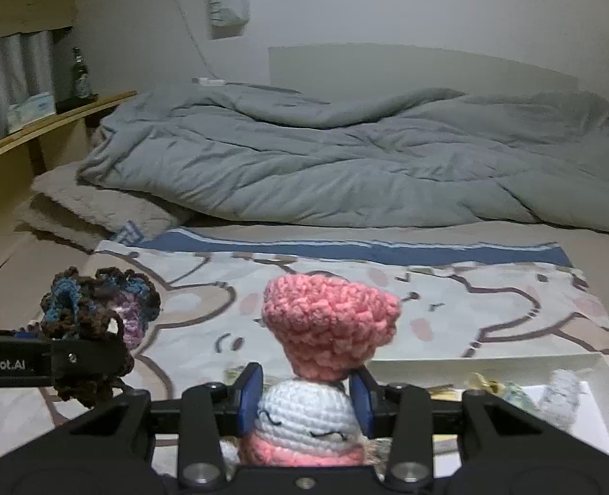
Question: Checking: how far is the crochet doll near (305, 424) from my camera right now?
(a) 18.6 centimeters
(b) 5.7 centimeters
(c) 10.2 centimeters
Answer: (c)

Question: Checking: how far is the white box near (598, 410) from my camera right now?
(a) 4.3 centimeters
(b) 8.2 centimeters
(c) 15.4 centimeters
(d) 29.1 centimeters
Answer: (d)

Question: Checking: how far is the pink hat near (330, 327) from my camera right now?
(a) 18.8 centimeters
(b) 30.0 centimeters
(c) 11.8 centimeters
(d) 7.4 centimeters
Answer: (c)

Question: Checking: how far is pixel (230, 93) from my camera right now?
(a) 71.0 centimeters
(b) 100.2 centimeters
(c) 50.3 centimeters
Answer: (b)

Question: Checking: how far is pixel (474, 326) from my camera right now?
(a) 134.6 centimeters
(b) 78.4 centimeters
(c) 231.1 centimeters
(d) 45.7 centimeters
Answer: (d)

